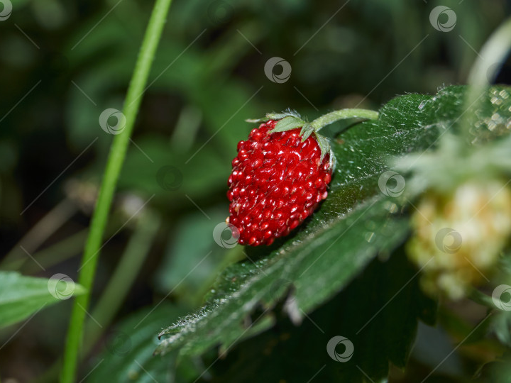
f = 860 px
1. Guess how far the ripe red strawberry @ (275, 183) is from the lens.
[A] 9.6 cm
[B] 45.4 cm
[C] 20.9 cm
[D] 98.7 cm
[A]
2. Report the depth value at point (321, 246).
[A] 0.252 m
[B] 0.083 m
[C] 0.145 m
[B]
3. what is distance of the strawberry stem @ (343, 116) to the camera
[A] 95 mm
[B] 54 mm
[A]
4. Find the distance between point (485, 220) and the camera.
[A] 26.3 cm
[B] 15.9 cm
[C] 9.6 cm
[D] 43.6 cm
[C]
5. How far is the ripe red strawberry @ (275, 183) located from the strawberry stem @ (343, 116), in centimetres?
1.0 cm
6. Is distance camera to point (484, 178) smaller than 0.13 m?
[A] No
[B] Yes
[B]
